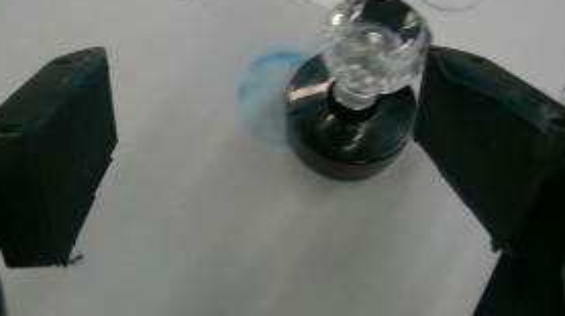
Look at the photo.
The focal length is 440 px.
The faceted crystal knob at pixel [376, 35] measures 0.033 metres across.
